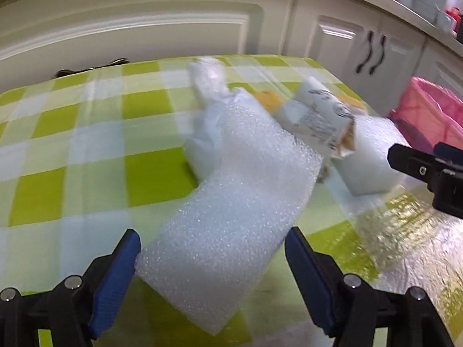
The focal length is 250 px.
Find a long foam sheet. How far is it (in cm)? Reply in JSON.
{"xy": [206, 256], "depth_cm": 10.7}
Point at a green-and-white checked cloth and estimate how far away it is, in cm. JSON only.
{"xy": [30, 184], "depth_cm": 18.2}
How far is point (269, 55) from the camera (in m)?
0.422
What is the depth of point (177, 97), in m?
0.289
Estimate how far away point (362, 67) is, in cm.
54.3
